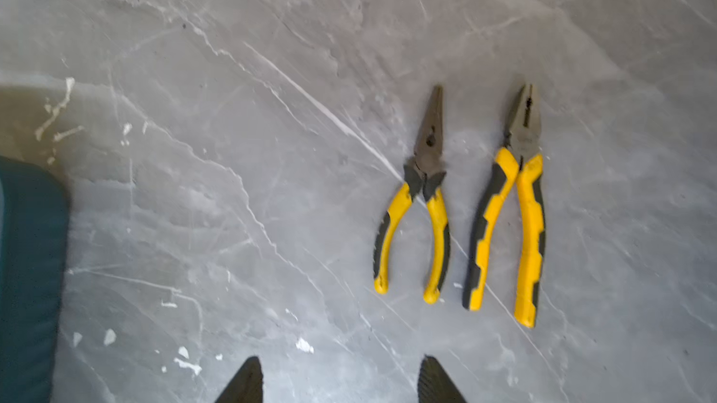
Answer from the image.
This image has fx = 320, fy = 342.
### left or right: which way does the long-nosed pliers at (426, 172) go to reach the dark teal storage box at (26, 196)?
Left.

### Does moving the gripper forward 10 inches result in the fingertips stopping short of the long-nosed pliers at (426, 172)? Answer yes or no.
No.

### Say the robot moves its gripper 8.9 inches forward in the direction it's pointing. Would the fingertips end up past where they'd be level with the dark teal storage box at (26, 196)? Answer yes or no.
Yes.

